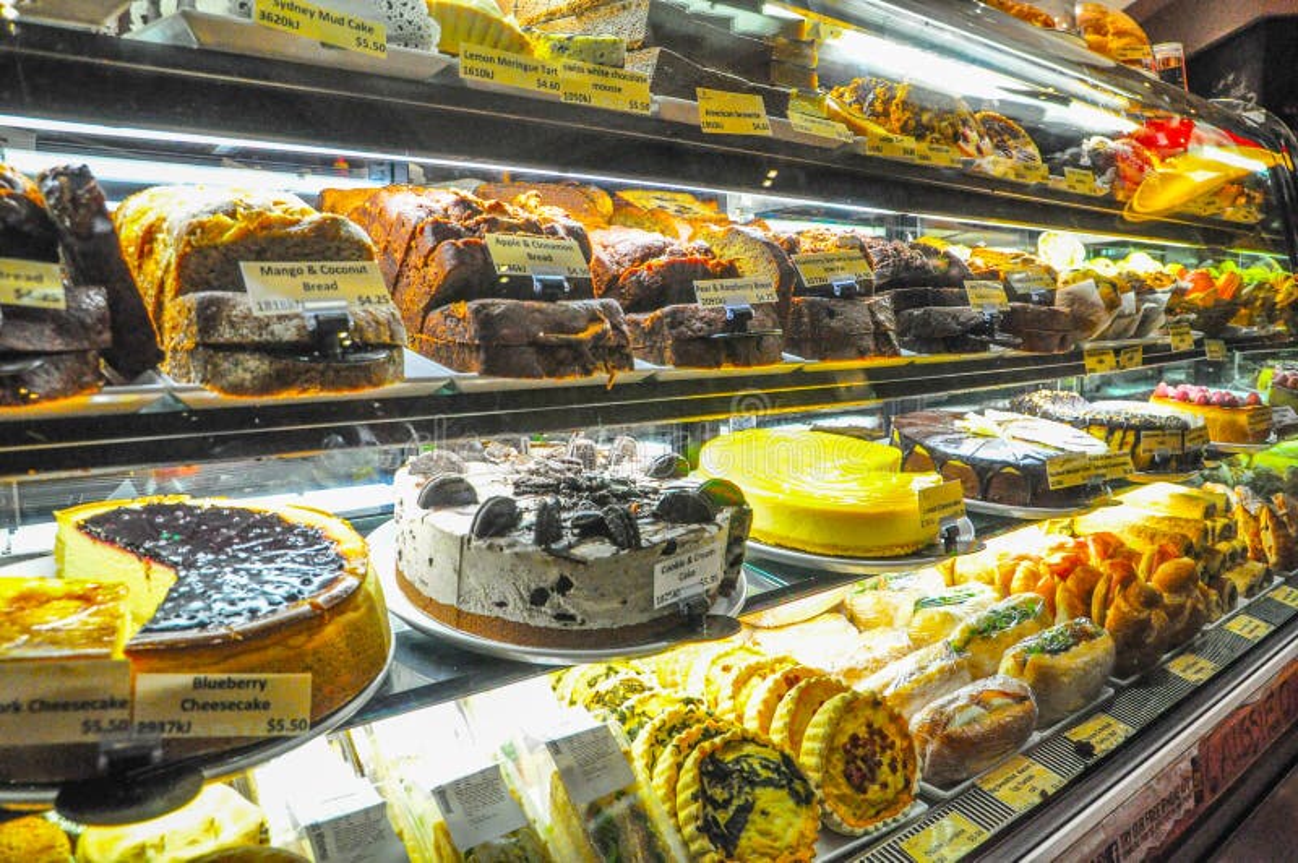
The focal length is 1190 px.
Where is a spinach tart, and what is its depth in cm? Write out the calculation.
Pixel: (860, 761)
Endpoints: (849, 691), (870, 828)
Apparent size = √((870 - 849)² + (828 - 691)²) = 139 px
Physical size ≈ 11.7 cm
Distance = focal length · physical size / apparent size = 1190 · 11.7 / 139 = 100.2 cm
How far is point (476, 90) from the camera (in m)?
0.854
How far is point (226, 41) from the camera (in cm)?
74.6
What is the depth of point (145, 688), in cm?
70.8
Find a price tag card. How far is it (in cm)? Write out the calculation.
Pixel: (223, 704)
Endpoints: (135, 704), (310, 704)
Apparent size = 310 - 135 = 175 px
Physical size ≈ 10.7 cm
Distance = focal length · physical size / apparent size = 1190 · 10.7 / 175 = 72.8 cm
